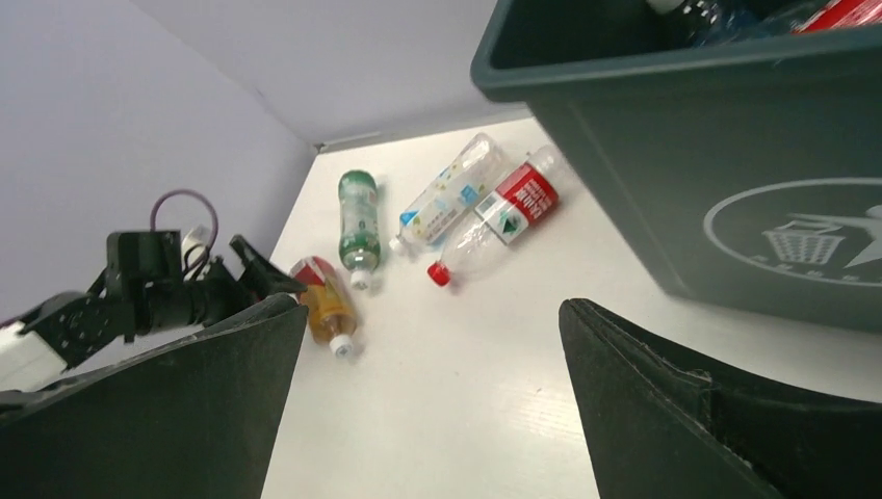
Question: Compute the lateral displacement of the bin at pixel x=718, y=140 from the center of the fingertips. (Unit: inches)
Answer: right 5.1 inches

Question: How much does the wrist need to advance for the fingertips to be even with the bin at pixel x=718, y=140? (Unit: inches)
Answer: 3.3 inches

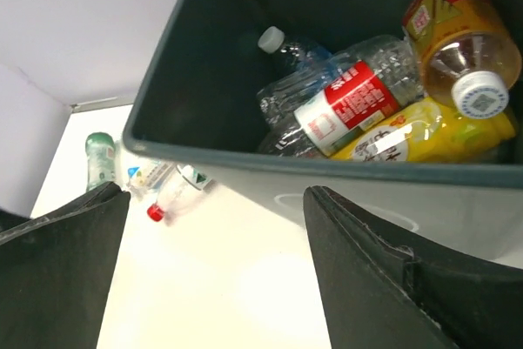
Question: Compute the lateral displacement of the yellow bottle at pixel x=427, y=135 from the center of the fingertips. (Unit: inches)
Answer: right 7.1 inches

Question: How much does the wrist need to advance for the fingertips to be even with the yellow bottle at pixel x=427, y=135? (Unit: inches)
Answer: 5.0 inches

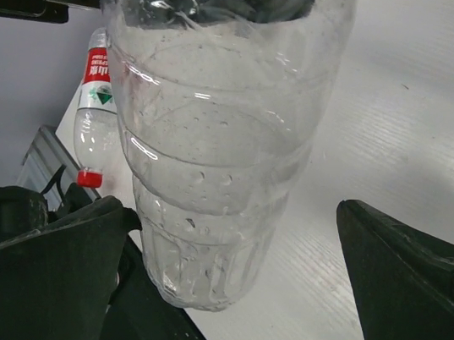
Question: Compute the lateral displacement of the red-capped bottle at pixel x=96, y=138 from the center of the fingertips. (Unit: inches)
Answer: left 7.5 inches

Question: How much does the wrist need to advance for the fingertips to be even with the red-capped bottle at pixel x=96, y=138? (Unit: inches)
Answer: 10.3 inches

